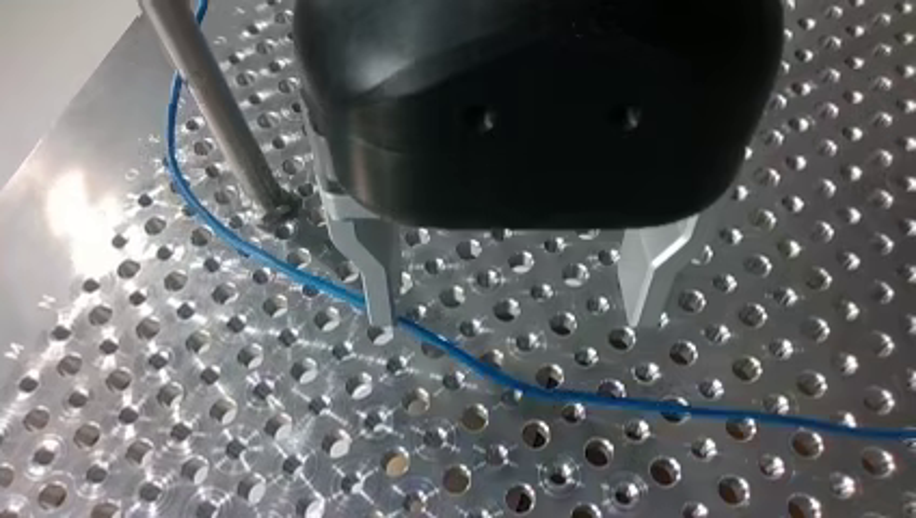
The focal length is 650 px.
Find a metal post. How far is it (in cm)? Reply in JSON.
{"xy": [173, 26], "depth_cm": 17.8}
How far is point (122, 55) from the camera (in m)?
0.304
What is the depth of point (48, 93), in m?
0.301
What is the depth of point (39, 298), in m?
0.242
